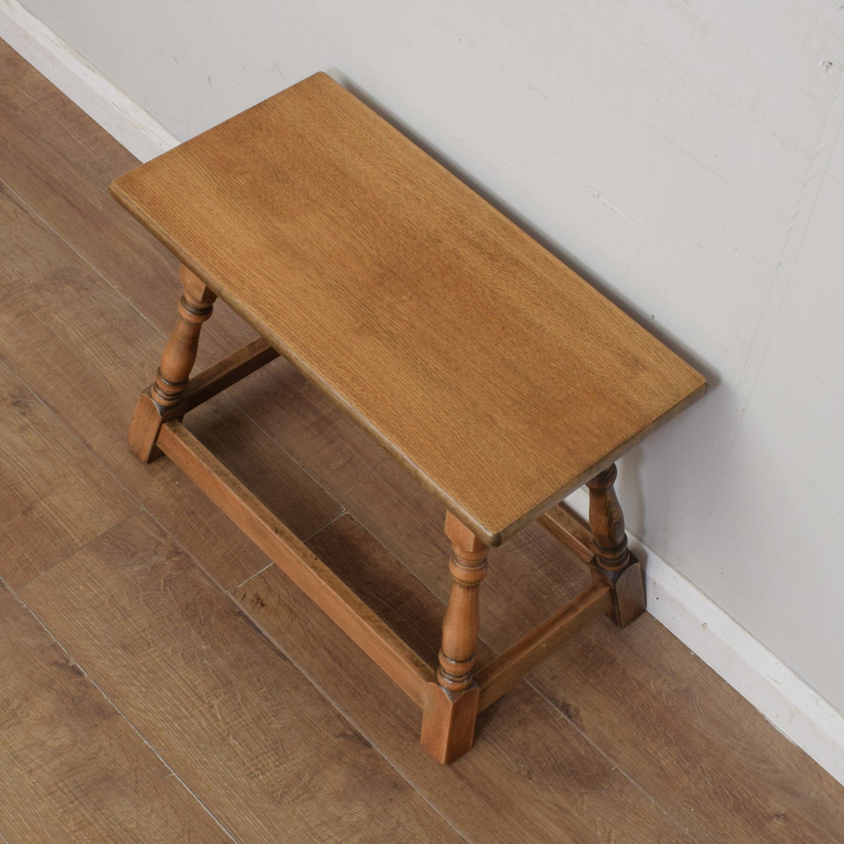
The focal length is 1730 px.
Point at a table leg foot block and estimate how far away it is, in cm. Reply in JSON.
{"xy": [449, 722], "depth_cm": 181.5}
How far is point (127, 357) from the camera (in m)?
2.188
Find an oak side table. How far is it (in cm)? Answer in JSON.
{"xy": [405, 362], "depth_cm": 168.9}
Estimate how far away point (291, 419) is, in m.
2.135
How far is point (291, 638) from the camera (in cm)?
194.4
